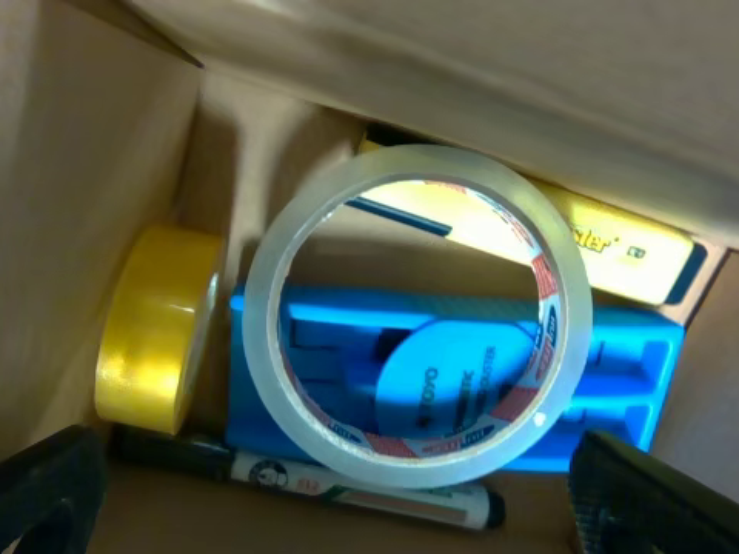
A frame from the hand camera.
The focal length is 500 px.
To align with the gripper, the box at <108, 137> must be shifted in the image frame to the right.
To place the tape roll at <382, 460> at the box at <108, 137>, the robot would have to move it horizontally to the left in the image.
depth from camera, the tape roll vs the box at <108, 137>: farther
